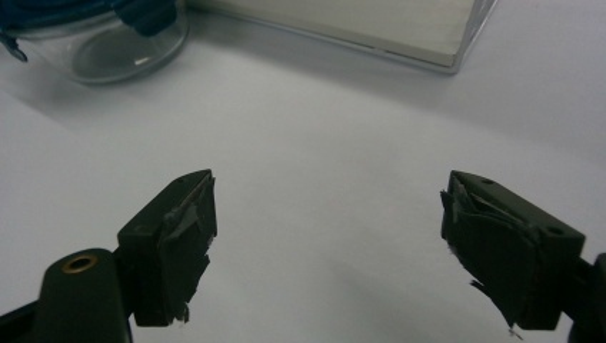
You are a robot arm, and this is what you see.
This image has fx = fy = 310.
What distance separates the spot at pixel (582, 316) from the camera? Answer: 2.3 inches
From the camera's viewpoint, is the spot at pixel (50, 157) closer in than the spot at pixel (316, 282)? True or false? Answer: false
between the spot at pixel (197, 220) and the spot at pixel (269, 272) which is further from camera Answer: the spot at pixel (269, 272)
